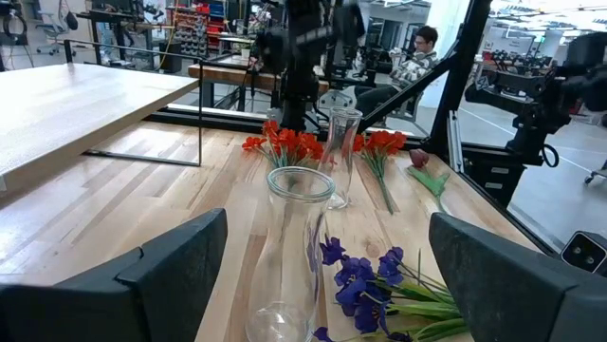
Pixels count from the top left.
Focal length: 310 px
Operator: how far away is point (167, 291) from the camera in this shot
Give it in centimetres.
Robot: 6.9
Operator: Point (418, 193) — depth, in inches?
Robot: 21.5
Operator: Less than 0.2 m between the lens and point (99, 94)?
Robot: No
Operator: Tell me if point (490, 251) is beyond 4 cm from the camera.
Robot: Yes
